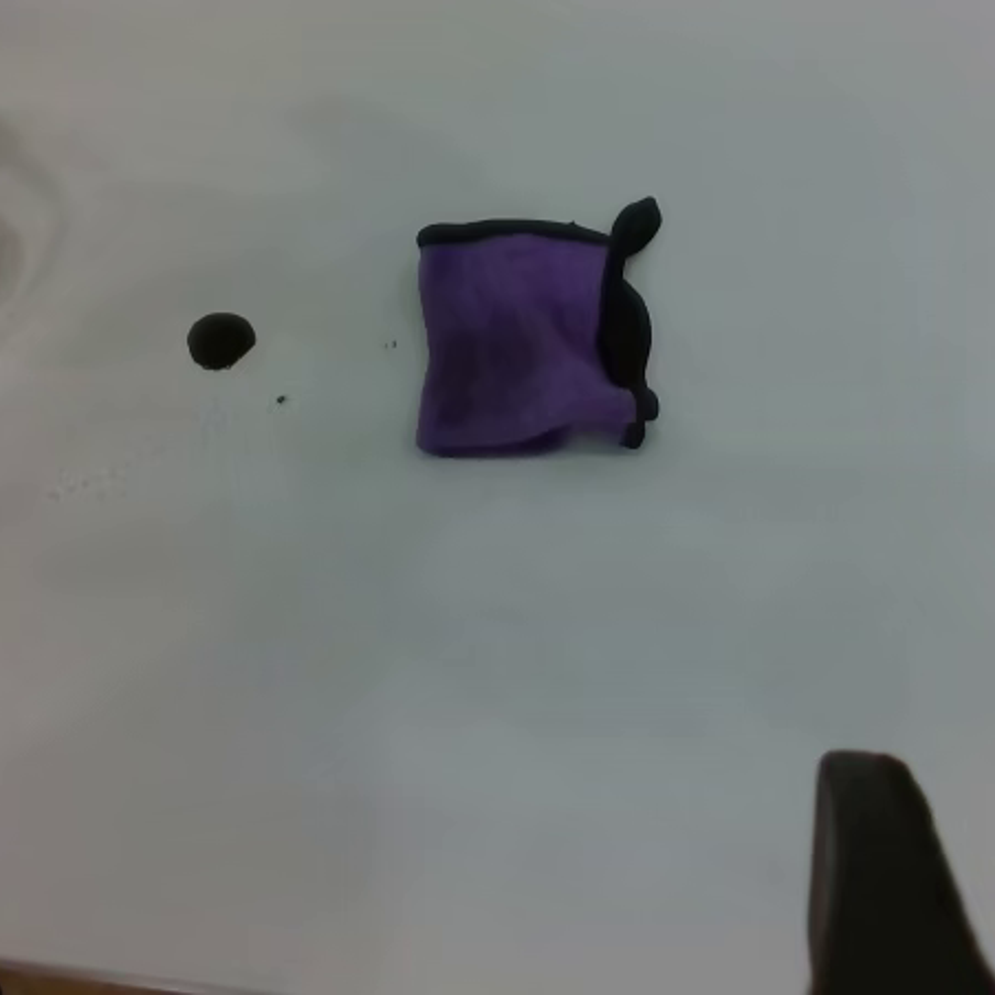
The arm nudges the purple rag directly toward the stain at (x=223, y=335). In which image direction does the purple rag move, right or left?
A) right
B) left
B)
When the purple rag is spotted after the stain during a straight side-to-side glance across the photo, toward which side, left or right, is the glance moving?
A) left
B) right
B)
